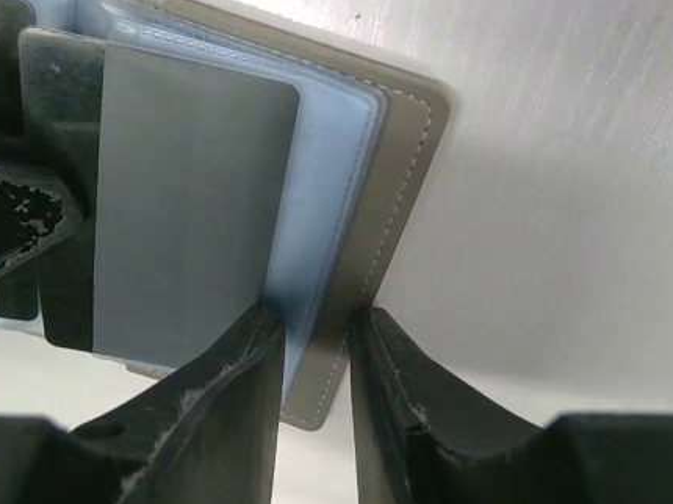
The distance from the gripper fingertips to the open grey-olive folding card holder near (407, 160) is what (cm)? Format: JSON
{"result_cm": 4.6}
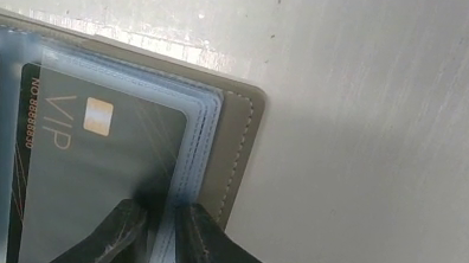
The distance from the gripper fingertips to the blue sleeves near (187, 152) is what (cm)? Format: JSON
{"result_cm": 2.2}
